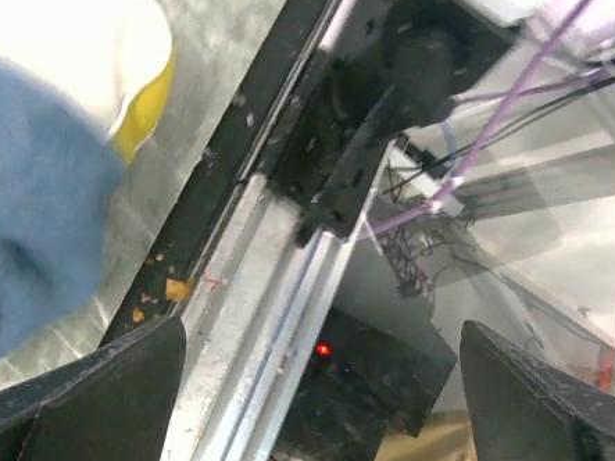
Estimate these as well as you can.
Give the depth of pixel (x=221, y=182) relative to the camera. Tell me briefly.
Maybe 35 centimetres.
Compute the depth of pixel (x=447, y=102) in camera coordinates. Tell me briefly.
32 centimetres.
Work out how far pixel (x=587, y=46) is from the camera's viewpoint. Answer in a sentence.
It's roughly 60 centimetres from the lens.
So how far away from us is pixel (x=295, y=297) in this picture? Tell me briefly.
Somewhere near 36 centimetres.
